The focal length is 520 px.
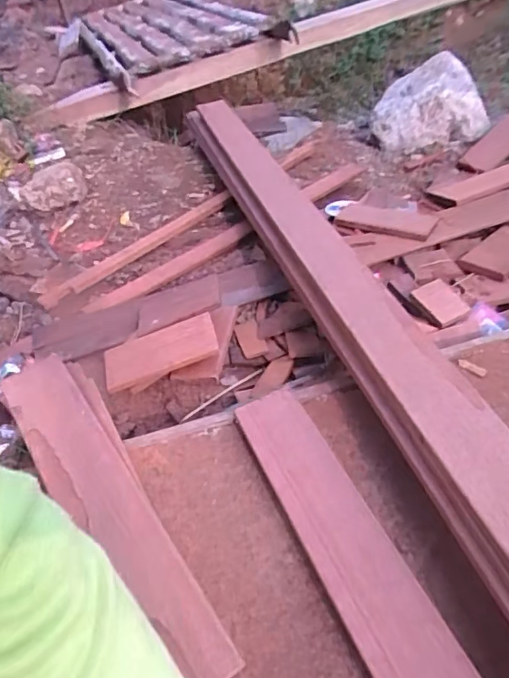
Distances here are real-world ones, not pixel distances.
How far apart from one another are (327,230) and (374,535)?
0.386 meters

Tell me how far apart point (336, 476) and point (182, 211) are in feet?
2.119

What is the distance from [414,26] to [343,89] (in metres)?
0.370

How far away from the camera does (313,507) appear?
447mm

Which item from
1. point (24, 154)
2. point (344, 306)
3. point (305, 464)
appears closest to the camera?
point (305, 464)

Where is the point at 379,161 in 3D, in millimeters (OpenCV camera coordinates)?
(248, -351, 1034)

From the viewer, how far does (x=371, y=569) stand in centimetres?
40.4

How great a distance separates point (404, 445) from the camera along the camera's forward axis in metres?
0.431

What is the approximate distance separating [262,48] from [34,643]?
62.79 inches

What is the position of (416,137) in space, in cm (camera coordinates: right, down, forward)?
(32.3, -40.1, 104.1)

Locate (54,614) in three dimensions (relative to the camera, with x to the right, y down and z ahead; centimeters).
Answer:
(-6.4, 8.8, 16.7)

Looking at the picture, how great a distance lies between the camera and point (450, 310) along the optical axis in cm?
65.0

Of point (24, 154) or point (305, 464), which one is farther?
point (24, 154)

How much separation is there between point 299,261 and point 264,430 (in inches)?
9.00

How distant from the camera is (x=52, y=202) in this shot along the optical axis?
1041 millimetres

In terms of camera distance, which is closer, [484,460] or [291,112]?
[484,460]

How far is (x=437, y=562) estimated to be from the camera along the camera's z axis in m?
0.424

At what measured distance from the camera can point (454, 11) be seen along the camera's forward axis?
7.068ft

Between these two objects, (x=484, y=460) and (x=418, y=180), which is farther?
(x=418, y=180)

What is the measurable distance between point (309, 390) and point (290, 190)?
0.388 m

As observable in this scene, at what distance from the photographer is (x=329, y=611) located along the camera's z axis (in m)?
0.410

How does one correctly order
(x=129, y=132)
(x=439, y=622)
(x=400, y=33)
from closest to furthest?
(x=439, y=622), (x=129, y=132), (x=400, y=33)

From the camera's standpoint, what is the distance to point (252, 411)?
523 millimetres
